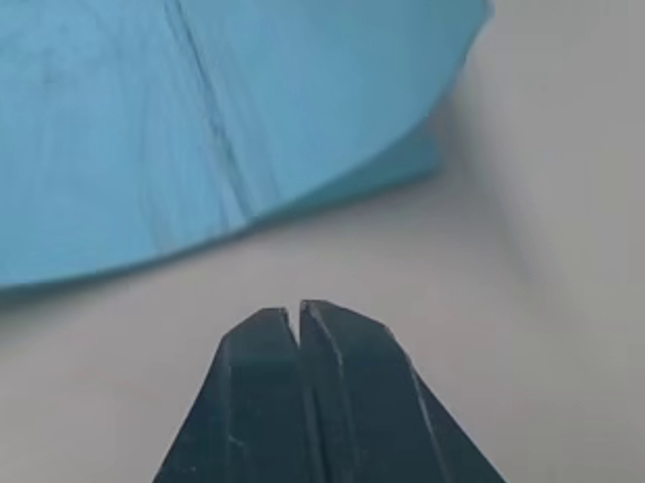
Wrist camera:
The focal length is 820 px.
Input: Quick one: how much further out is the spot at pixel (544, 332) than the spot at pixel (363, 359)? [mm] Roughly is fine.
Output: 37
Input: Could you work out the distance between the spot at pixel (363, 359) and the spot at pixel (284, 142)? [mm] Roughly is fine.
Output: 51
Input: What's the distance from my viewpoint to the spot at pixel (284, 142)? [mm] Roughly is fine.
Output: 120
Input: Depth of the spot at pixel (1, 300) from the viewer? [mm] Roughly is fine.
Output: 105
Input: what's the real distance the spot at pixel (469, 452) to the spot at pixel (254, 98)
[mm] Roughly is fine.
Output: 69
